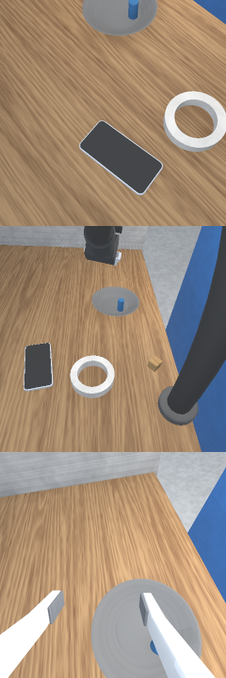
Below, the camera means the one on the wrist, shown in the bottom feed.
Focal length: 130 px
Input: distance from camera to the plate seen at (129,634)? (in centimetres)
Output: about 22.3 centimetres
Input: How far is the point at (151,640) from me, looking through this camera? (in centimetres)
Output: about 21.6 centimetres
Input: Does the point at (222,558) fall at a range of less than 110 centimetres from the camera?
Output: yep
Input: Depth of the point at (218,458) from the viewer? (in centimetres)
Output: about 156.1 centimetres
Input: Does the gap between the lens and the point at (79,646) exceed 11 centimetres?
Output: yep
